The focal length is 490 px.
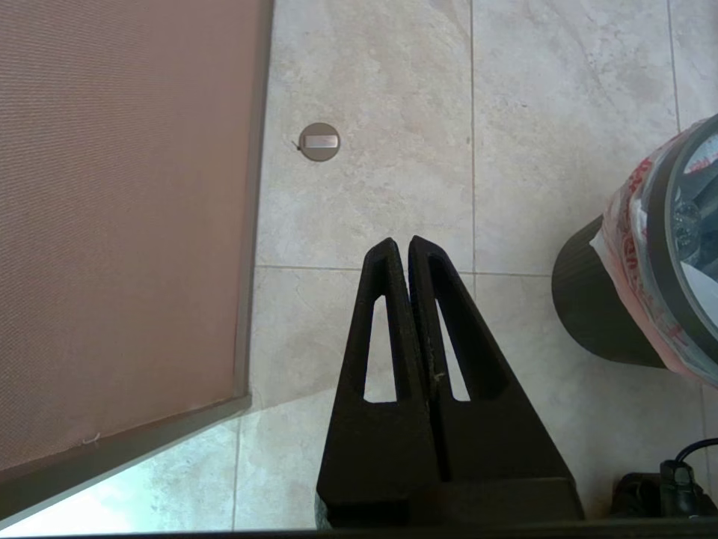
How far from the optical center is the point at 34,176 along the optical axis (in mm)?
257

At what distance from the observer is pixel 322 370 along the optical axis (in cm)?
65.1

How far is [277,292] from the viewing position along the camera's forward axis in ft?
2.196

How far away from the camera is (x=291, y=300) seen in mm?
668

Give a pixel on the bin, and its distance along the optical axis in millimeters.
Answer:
(588, 314), 565 millimeters

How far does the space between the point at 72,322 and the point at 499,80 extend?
0.669 meters

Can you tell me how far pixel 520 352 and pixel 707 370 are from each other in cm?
27.8

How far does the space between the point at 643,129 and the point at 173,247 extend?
2.255ft

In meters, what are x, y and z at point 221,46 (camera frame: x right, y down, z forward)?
(-0.147, -0.239, 0.525)

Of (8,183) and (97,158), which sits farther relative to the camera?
(97,158)

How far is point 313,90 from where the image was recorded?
28.56 inches

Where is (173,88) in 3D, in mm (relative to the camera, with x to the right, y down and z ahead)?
(-155, -151, 410)

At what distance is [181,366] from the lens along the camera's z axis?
44.5 centimetres

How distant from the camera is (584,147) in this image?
718 millimetres

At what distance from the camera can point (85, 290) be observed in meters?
0.304

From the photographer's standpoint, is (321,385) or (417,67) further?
(417,67)

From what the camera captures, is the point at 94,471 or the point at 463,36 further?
the point at 463,36

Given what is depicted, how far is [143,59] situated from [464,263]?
47.2cm
